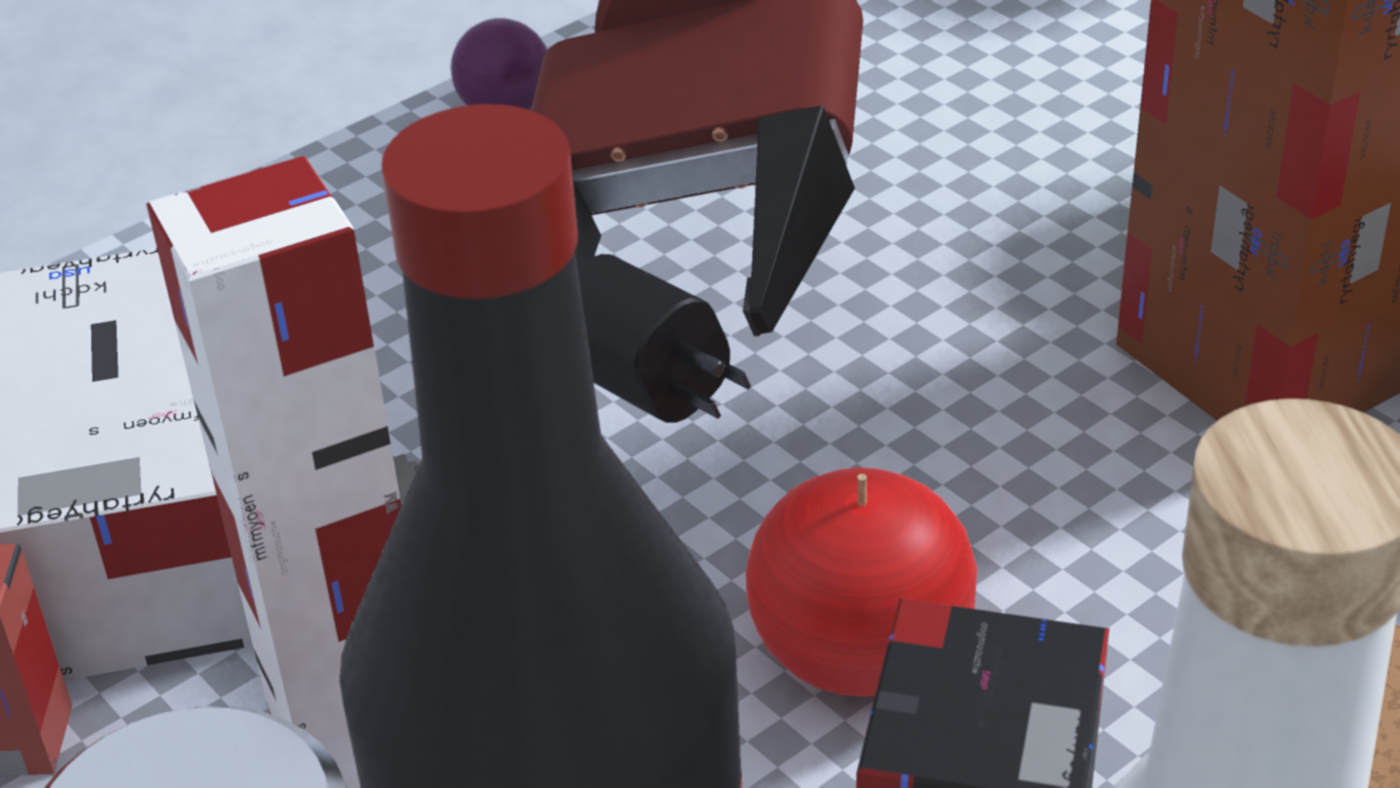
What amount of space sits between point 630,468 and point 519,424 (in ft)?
1.23

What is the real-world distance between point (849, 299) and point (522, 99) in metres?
0.17

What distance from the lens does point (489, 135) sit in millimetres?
367

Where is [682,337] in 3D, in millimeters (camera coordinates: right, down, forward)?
(-5, -16, 654)

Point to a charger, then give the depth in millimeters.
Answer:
(653, 341), 646 millimeters

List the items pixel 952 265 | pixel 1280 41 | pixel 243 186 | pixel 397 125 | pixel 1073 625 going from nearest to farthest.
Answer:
pixel 1073 625
pixel 243 186
pixel 1280 41
pixel 952 265
pixel 397 125

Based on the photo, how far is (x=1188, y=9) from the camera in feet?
2.26

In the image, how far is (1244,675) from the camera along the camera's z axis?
1.005 feet

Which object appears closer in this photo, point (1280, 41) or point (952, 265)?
point (1280, 41)

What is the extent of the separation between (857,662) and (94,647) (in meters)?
0.23

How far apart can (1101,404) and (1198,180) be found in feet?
0.29

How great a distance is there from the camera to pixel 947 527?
0.65 metres

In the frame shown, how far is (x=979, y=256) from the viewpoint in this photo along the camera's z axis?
83.4 cm

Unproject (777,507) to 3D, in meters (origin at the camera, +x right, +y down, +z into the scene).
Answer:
(0.022, 0.033, 0.661)

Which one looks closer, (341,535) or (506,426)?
(506,426)

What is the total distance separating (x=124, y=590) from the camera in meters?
0.67

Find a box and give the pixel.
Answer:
(110, 469)

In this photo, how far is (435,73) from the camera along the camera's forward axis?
2.25 m

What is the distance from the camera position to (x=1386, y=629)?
0.999ft
